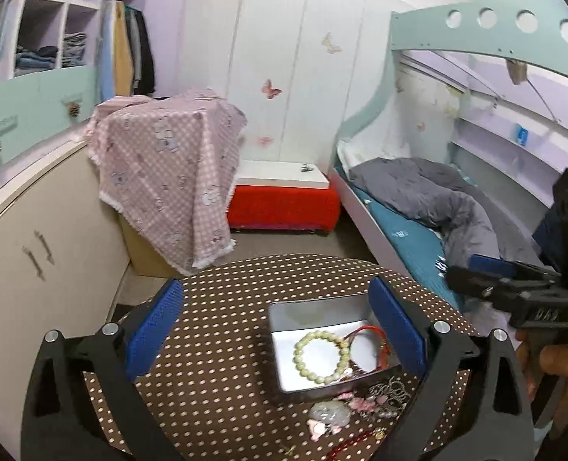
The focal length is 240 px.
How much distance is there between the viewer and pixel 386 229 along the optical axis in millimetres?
1036

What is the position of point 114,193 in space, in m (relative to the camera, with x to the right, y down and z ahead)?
(-0.685, -0.137, 0.780)

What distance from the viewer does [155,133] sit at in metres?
0.705

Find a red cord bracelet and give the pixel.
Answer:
[368,345]

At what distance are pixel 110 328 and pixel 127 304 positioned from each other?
3.814 feet

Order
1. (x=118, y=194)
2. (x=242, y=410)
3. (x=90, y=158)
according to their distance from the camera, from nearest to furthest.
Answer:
(x=242, y=410) < (x=90, y=158) < (x=118, y=194)

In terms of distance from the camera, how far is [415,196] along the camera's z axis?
3.658 feet

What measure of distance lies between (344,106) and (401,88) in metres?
0.500

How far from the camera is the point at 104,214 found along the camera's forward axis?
78.4 centimetres

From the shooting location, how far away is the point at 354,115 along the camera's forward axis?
1.475m

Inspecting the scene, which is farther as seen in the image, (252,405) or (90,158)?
(90,158)

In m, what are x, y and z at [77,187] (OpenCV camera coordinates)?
(-0.705, -0.131, 0.579)

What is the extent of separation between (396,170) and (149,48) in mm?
1628

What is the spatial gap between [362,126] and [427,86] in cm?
70.8

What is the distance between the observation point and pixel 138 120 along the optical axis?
66.5 centimetres

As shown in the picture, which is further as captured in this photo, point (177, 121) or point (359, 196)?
point (359, 196)

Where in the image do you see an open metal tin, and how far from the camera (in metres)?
[313, 310], 0.246 metres

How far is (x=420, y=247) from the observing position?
93.7cm

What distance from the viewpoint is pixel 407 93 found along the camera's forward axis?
1396 mm
